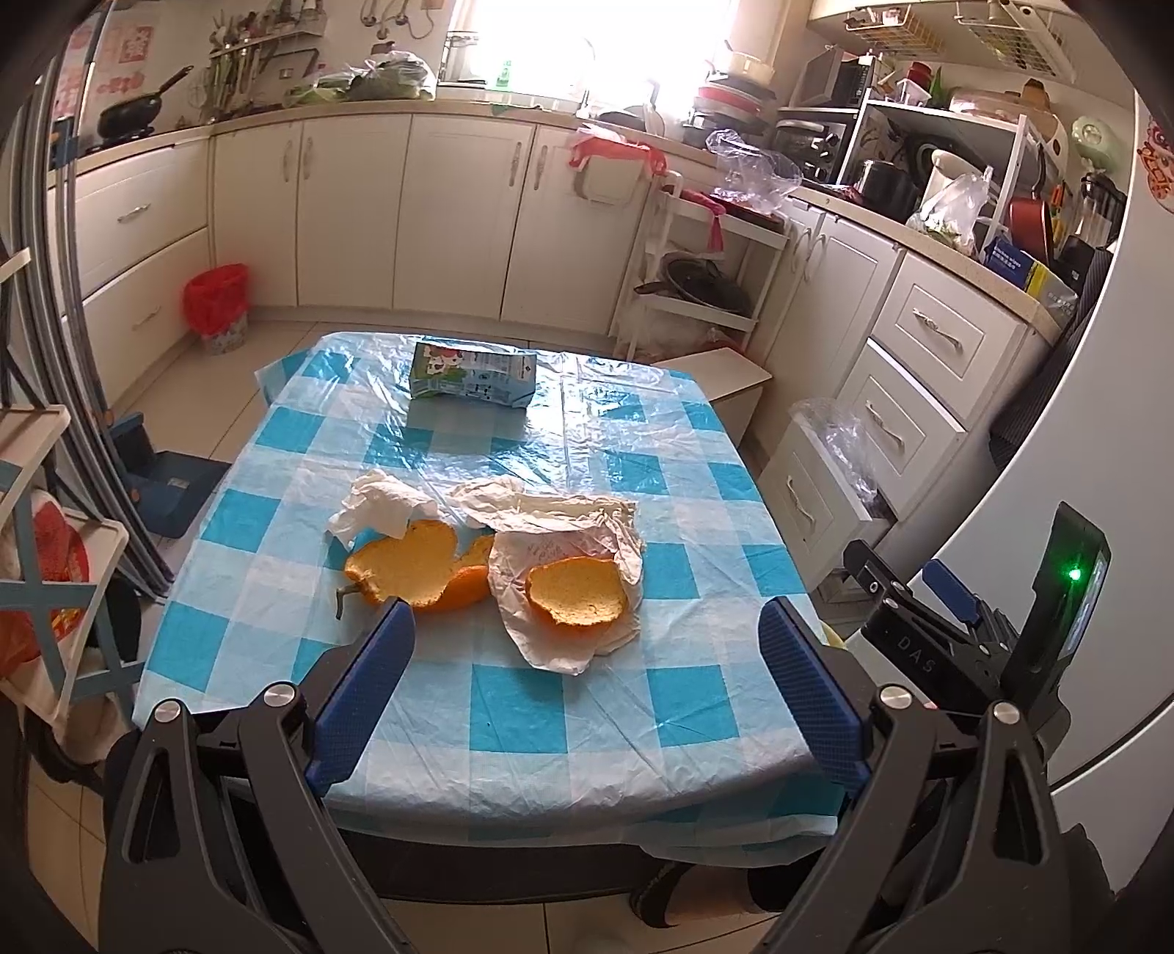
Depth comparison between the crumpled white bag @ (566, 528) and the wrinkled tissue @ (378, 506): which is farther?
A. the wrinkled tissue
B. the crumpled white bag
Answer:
B. the crumpled white bag
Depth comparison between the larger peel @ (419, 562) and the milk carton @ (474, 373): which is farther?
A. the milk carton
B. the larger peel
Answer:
A. the milk carton
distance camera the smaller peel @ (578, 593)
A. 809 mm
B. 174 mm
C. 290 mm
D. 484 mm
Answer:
C. 290 mm
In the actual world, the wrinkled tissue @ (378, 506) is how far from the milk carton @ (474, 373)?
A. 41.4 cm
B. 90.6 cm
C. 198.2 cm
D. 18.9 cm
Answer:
D. 18.9 cm
